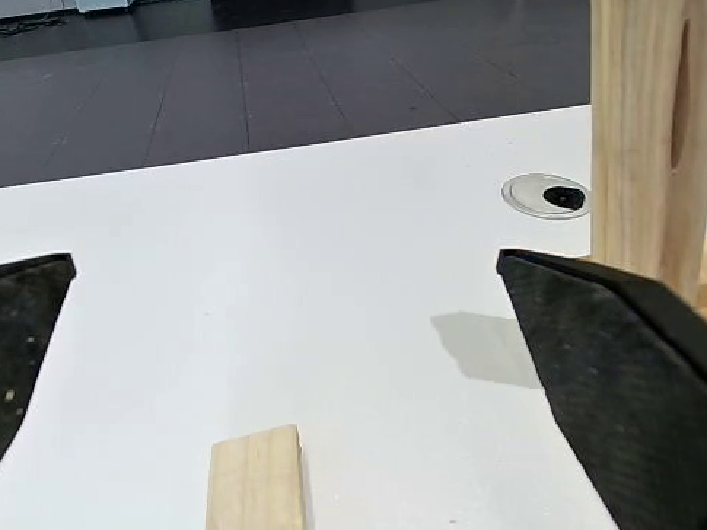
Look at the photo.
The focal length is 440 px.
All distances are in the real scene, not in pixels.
- line length the spot at (370, 492) to the spot at (423, 382): 6.2 cm
- the spot at (627, 427) observed depth: 6.7 cm
- distance camera to the spot at (379, 146): 44.2 cm
- camera range to the spot at (134, 329): 26.5 cm
